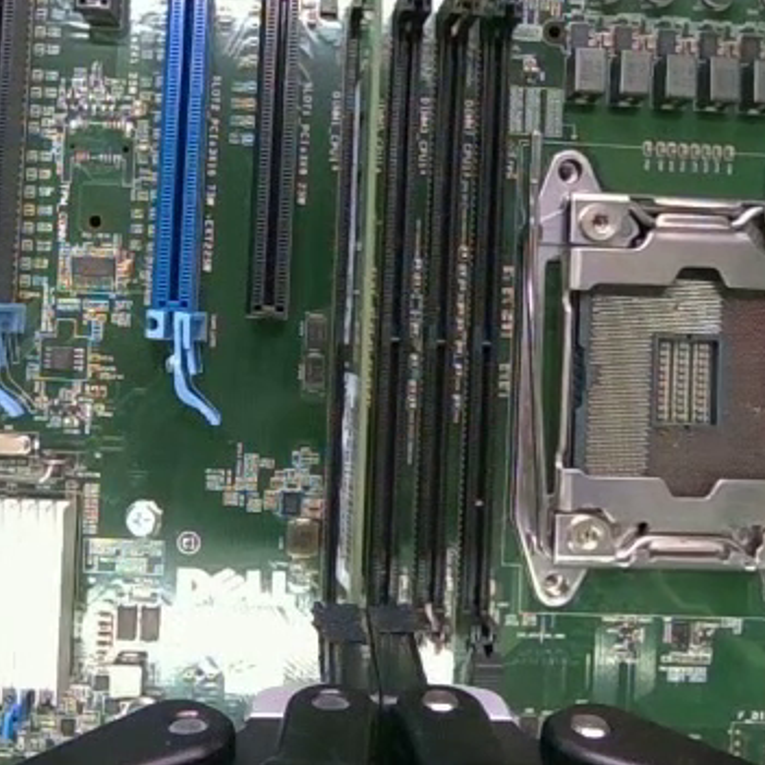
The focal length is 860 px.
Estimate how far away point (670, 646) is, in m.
0.196
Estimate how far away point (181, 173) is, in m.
0.190
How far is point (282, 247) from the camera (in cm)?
19.2
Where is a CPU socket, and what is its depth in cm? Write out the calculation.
Location: (691, 434)
Edge pixels: (691, 567), (701, 199)
Apparent size = √((701 - 691)² + (567 - 199)²) = 368 px
Physical size ≈ 8.4 cm
Depth = focal length × physical size / apparent size = 860 × 8.4 / 368 = 19.6 cm
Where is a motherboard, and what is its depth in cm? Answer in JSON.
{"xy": [243, 203], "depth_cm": 19.5}
